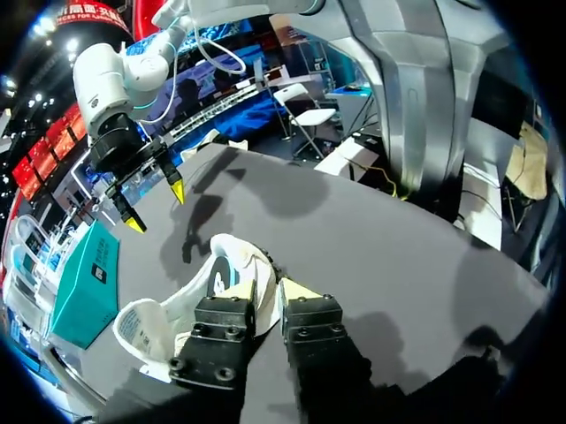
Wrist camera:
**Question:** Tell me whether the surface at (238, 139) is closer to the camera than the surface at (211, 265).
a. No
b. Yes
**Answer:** a

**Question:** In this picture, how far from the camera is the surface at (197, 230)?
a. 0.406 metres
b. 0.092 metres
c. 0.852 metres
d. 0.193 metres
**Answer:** a

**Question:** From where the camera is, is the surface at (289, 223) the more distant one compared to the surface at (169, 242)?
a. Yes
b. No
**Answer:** b

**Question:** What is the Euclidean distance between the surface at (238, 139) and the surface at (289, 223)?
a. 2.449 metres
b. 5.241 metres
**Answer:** a

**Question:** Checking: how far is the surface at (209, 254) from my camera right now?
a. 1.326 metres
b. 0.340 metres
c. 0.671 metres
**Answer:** b

